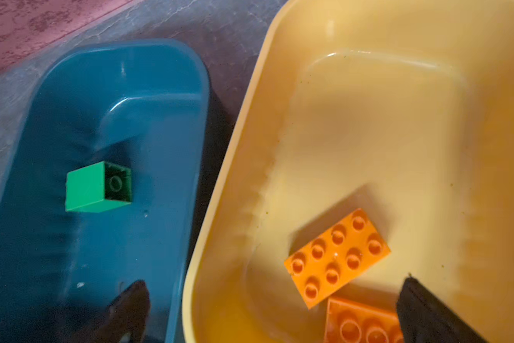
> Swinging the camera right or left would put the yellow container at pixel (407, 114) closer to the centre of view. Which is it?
right
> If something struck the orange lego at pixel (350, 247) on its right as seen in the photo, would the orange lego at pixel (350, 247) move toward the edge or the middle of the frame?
the middle
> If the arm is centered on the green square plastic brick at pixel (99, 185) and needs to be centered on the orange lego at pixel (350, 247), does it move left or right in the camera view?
right
